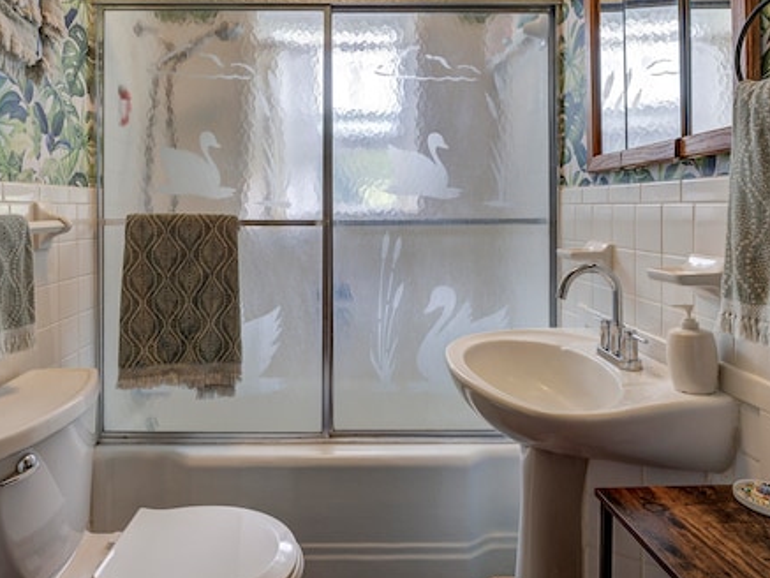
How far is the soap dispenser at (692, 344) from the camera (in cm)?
96.9
